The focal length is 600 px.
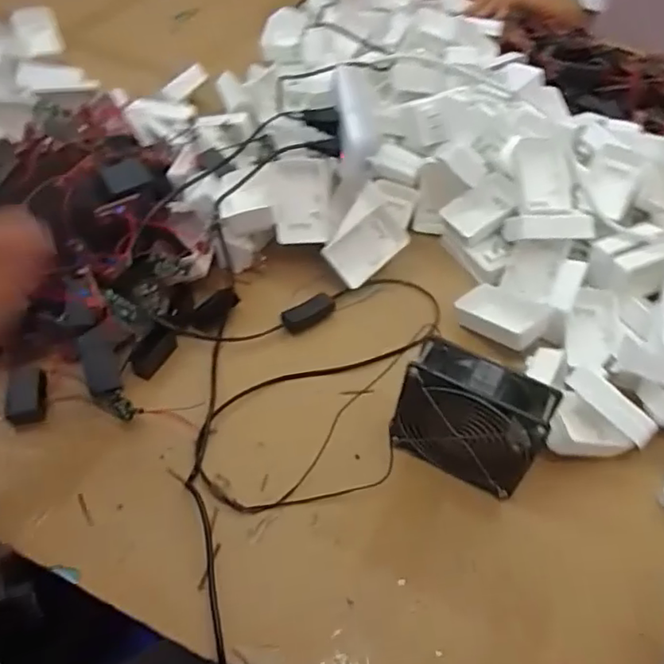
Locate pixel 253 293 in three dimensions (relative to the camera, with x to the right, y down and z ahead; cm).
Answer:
(-8.5, -4.3, 66.9)

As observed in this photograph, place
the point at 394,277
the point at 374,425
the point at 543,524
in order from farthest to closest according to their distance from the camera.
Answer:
the point at 394,277 > the point at 374,425 > the point at 543,524

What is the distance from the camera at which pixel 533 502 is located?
52.0 centimetres

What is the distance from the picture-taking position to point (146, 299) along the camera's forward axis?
0.609m

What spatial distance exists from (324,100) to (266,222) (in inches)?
8.70

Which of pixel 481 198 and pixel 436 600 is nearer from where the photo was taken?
pixel 436 600

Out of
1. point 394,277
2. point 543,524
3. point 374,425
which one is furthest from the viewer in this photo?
point 394,277

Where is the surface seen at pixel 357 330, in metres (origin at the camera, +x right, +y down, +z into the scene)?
(0.029, -0.001, 0.641)

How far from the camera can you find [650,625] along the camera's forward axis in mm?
451

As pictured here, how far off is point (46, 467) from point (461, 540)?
358mm

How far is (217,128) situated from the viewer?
744 mm

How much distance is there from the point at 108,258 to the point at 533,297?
439mm

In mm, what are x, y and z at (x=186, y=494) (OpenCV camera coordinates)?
(-122, 138, 515)

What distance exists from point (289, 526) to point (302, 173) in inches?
15.18

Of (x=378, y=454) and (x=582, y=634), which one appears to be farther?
(x=378, y=454)

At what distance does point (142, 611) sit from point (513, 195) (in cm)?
57.0

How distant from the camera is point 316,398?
585mm

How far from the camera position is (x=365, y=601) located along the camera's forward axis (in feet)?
1.535

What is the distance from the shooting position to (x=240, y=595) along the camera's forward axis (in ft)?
1.536

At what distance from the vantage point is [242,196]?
2.250 ft

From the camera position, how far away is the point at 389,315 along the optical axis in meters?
0.656

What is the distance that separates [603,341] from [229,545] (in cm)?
43.7

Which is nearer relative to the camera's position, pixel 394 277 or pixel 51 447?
pixel 51 447
